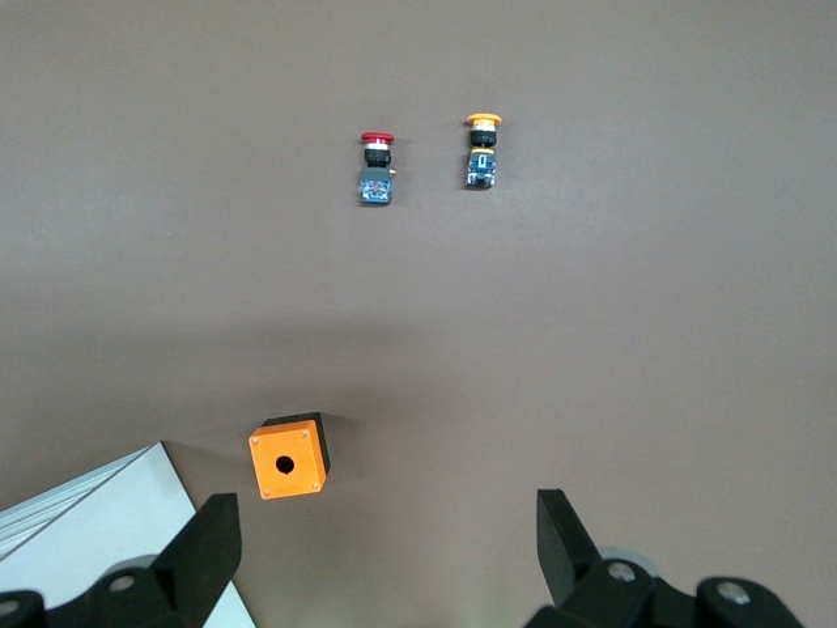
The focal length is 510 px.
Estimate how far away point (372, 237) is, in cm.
60.8
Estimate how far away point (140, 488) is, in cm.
57.0
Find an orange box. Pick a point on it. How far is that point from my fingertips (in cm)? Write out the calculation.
Where the fingertips would meet: pixel (388, 500), depth ≈ 16.4 cm
Orange box: pixel (289, 450), depth ≈ 58.1 cm
Forward = object depth - fingertip depth = 58.1 - 16.4 = 41.7 cm
Right of the fingertips ≈ -14.1 cm
Down from the fingertips ≈ 9.5 cm
Total distance = sqrt(forward^2 + right^2 + down^2) = sqrt(41.7^2 + (-14.1)^2 + 9.5^2) = 45.0 cm
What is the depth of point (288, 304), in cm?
62.1
